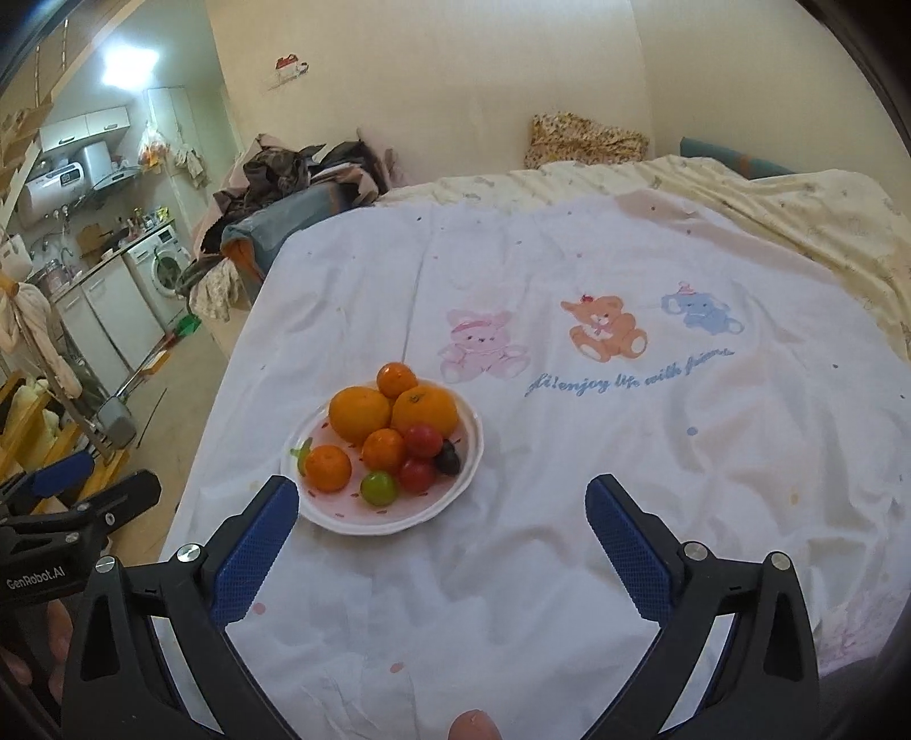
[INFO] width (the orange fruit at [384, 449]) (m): 0.041
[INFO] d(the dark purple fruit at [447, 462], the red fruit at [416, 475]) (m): 0.029
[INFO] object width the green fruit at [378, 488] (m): 0.032
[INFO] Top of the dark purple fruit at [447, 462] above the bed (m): 0.016
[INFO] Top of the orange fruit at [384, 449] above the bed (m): 0.028
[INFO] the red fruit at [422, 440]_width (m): 0.033
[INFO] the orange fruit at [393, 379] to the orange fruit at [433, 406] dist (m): 0.060
